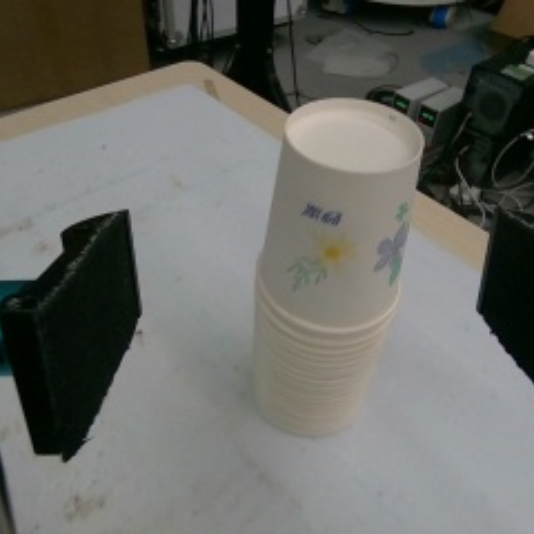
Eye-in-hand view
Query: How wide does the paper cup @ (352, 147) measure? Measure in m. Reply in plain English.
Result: The estimated width of the paper cup @ (352, 147) is 0.056 m.
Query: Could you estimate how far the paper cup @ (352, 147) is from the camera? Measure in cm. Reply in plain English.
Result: Seen from the camera, the paper cup @ (352, 147) lies at a depth of 18.3 cm.
